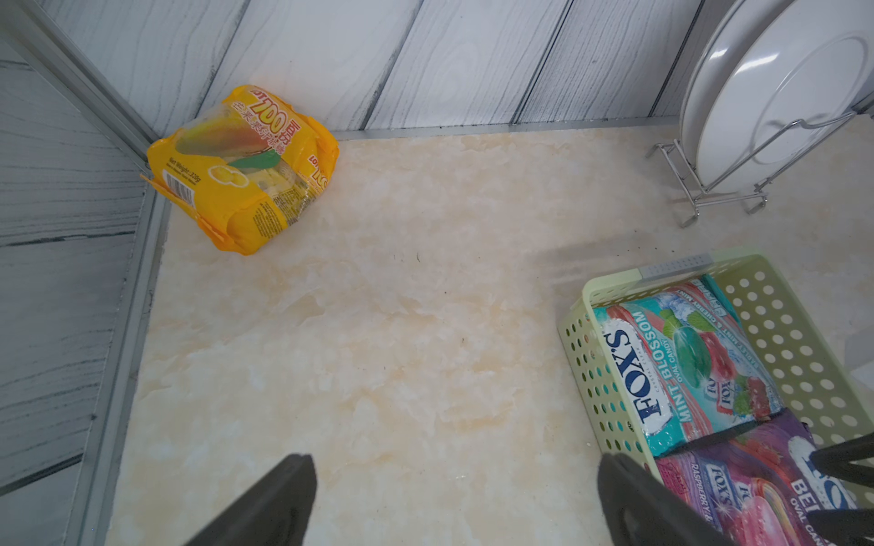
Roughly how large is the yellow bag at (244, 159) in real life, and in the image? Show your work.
Actual size ≈ 15.3 cm
Endpoints: (191, 216), (293, 109)
Size in pixels = sqrt((293 - 191)^2 + (216 - 109)^2) = 148 px
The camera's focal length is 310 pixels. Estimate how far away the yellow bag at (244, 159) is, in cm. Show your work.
Depth = focal length * actual size / size in pixels = 310 * 15.3 / 148 = 32.0 cm
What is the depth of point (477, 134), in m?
0.445
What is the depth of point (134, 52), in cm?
32.7
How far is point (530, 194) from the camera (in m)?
0.413
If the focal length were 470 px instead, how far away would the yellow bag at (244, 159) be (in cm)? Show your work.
Depth = focal length * actual size / size in pixels = 470 * 15.3 / 148 = 48.6 cm
